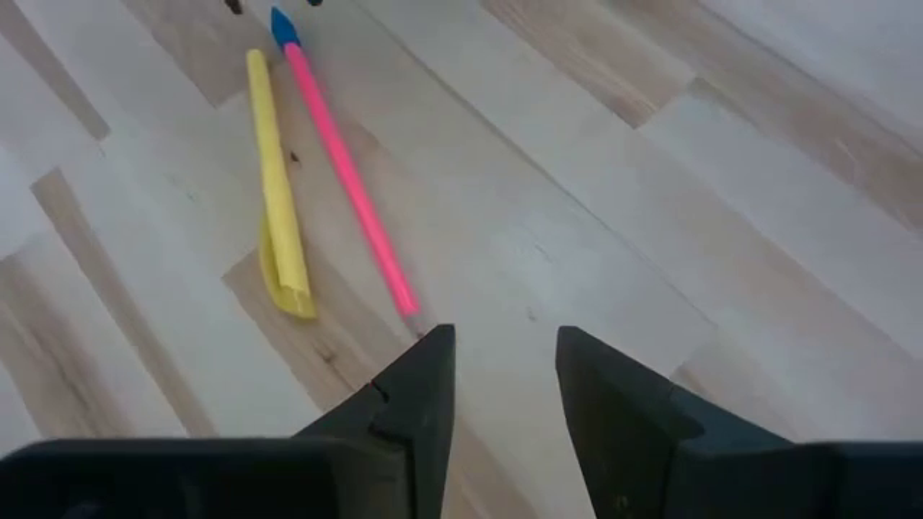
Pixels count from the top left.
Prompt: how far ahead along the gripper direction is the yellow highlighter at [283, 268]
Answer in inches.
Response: 3.1in

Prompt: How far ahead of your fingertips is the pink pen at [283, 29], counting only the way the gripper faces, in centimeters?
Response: 15.8cm

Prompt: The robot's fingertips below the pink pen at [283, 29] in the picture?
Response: Yes

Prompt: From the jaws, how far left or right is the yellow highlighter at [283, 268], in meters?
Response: Left 0.082m

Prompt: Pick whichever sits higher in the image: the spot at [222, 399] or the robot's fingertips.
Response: The robot's fingertips

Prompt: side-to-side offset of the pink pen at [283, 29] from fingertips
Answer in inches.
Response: Left 3.9in

